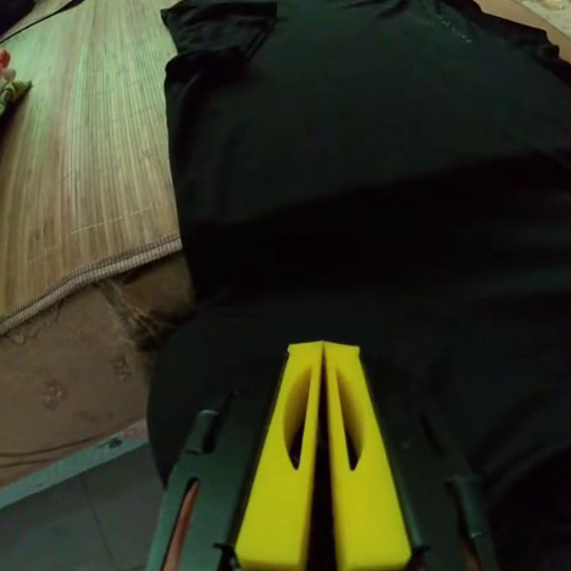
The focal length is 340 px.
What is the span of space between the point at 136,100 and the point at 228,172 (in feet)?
0.587

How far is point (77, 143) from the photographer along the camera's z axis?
1.009 feet

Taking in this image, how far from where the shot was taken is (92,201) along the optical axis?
0.265m

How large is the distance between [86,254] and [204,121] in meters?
0.159

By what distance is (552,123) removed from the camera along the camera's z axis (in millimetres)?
319

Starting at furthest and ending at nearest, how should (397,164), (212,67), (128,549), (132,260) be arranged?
(128,549) > (212,67) > (397,164) > (132,260)

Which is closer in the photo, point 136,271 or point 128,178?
point 136,271

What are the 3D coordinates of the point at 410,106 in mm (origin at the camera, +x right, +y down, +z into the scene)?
(119, -184, 313)

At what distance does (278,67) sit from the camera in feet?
1.149

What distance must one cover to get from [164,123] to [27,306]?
8.06 inches

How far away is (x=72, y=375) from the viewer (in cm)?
24.7

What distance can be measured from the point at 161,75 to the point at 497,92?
392 mm

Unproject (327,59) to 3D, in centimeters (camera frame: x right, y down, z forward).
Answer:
(4.1, -26.5, 35.9)

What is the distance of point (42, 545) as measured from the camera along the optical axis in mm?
616

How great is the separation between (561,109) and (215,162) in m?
0.441

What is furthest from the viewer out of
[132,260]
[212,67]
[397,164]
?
[212,67]

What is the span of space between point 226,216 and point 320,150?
99mm

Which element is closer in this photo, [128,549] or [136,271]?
[136,271]

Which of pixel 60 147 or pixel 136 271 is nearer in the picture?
pixel 136 271

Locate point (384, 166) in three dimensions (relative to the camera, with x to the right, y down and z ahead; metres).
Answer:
(0.079, -0.101, 0.273)

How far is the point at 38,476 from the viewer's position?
0.313 meters

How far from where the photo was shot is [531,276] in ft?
0.814

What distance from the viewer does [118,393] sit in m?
0.278
